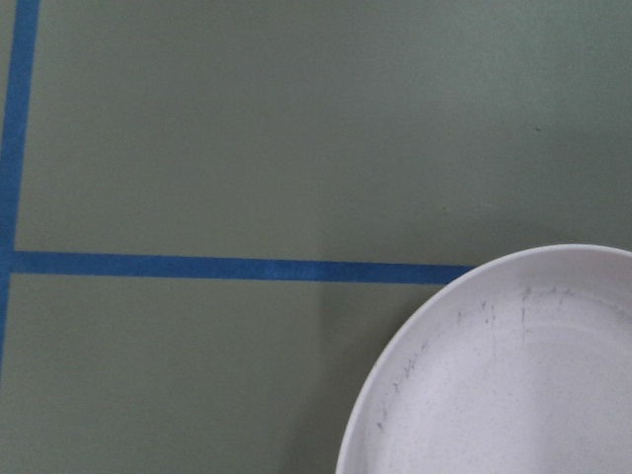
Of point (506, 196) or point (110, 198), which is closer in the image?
point (110, 198)

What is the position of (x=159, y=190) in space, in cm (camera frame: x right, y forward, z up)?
(-7.2, 21.1, 2.3)

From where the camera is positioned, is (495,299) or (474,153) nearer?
(495,299)

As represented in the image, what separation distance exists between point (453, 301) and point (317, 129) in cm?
10.3

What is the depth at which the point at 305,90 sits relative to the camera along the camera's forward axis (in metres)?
0.23

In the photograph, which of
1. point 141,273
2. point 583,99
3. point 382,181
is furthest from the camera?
point 583,99

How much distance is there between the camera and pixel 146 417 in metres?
0.20

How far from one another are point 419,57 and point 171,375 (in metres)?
0.20

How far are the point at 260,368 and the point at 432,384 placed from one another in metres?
0.08

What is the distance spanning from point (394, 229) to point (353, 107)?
0.211 ft

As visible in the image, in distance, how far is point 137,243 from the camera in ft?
0.68

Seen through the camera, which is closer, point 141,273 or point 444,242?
point 141,273

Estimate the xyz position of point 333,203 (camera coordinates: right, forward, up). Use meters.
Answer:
(0.008, 0.222, 0.017)

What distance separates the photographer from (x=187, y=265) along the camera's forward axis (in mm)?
209

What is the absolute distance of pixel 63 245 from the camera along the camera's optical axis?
0.20 m

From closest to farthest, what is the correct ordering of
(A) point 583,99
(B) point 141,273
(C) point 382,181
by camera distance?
(B) point 141,273
(C) point 382,181
(A) point 583,99

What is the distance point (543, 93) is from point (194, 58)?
7.14 inches

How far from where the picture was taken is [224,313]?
0.21m

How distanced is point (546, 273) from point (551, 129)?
0.08 m

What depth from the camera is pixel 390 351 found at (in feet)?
0.61

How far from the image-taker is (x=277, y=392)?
0.21 meters

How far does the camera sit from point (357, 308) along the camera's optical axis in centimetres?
21.9

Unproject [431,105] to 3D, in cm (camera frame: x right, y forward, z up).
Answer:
(5.8, 23.4, 6.9)
